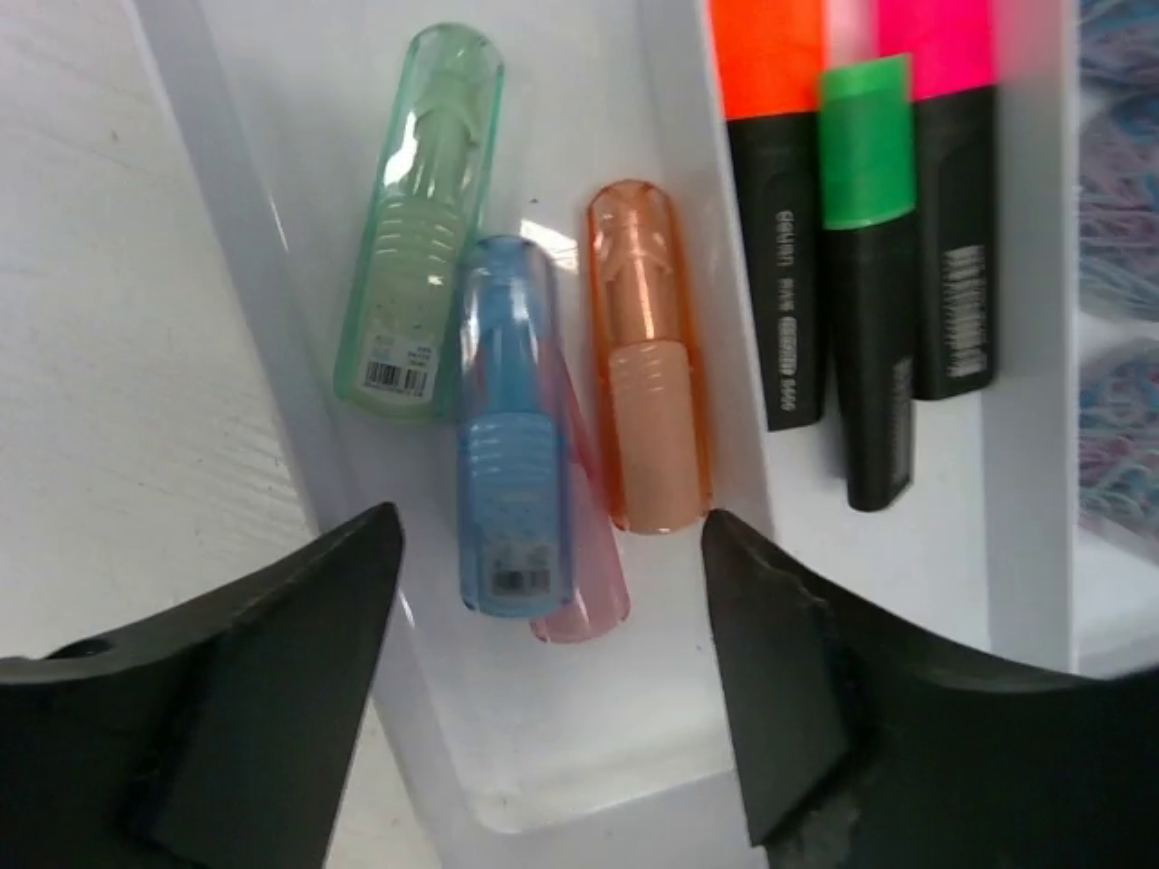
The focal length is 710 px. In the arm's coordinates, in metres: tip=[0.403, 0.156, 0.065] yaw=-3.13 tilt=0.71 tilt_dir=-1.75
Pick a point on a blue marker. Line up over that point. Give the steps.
Blue marker: at (513, 393)
Going straight down, the gripper lands at: (548, 520)
Error right in the image ~ -0.007 m
Error up in the image ~ 0.026 m
Image right, in the arm's axes = (cos(yaw), sin(yaw)) = (cos(-3.13), sin(-3.13)) = (-1.000, -0.012)
Image up, in the arm's axes = (-sin(yaw), cos(yaw)) = (0.012, -1.000)
Move = error right * image right + error up * image up = -0.007 * (-1.000, -0.012) + 0.026 * (0.012, -1.000) = (0.007, -0.026) m
New position = tip + move = (0.403, 0.156) + (0.007, -0.026) = (0.410, 0.130) m
Length of the move = sqrt(0.007**2 + (-0.026)**2) = 0.027 m
Lined up to begin with (within 0.02 m)? 0.027 >= 0.02, so no
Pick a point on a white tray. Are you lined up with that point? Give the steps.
White tray: at (565, 755)
Going straight down, the gripper lands at: (548, 520)
Error right in the image ~ 0.009 m
Error up in the image ~ -0.085 m
Image right, in the arm's axes = (cos(yaw), sin(yaw)) = (cos(-3.13), sin(-3.13)) = (-1.000, -0.012)
Image up, in the arm's axes = (-sin(yaw), cos(yaw)) = (0.012, -1.000)
Move = error right * image right + error up * image up = 0.009 * (-1.000, -0.012) + (-0.085) * (0.012, -1.000) = (-0.010, 0.085) m
New position = tip + move = (0.403, 0.156) + (-0.010, 0.085) = (0.393, 0.241) m
Length of the move = sqrt((-0.010)**2 + 0.085**2) = 0.086 m
Lined up (within 0.02 m)? 0.086 >= 0.02, so no
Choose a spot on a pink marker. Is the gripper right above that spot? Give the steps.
Pink marker: at (948, 35)
Going straight down, the gripper lands at: (548, 520)
Error right in the image ~ 0.090 m
Error up in the image ~ 0.104 m
Image right, in the arm's axes = (cos(yaw), sin(yaw)) = (cos(-3.13), sin(-3.13)) = (-1.000, -0.012)
Image up, in the arm's axes = (-sin(yaw), cos(yaw)) = (0.012, -1.000)
Move = error right * image right + error up * image up = 0.090 * (-1.000, -0.012) + 0.104 * (0.012, -1.000) = (-0.089, -0.105) m
New position = tip + move = (0.403, 0.156) + (-0.089, -0.105) = (0.314, 0.051) m
Length of the move = sqrt((-0.089)**2 + (-0.105)**2) = 0.138 m
Lined up (within 0.02 m)? 0.138 >= 0.02, so no
